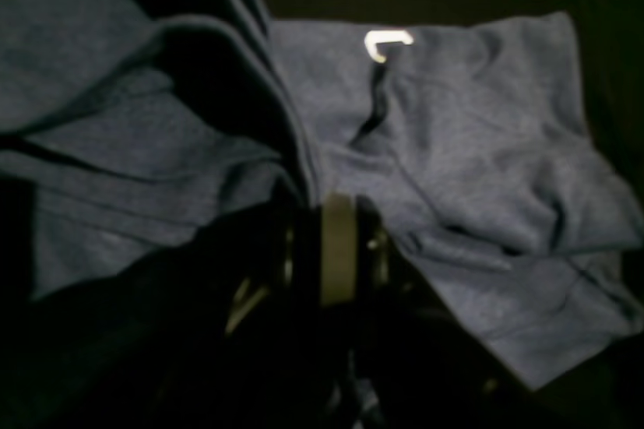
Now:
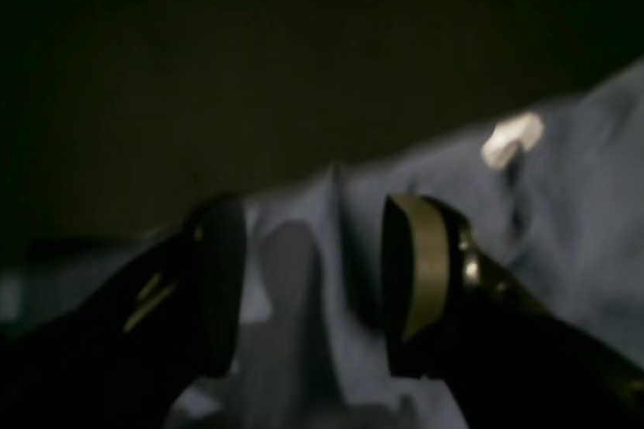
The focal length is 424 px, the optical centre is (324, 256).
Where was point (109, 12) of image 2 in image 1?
out of view
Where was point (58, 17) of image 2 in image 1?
out of view
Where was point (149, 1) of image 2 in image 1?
out of view
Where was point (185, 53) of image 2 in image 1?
out of view
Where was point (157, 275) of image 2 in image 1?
on the gripper
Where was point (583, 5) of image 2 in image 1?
out of view
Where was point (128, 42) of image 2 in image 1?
out of view
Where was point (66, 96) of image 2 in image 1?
out of view
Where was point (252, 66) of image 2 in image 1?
out of view
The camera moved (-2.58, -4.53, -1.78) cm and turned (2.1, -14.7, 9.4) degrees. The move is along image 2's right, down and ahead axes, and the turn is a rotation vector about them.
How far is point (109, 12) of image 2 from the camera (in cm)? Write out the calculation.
Match in image 1: out of view, so can't triangulate
Estimated depth ≈ 19.7 cm
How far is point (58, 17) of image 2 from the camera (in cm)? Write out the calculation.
Match in image 1: out of view, so can't triangulate
Estimated depth ≈ 19.0 cm
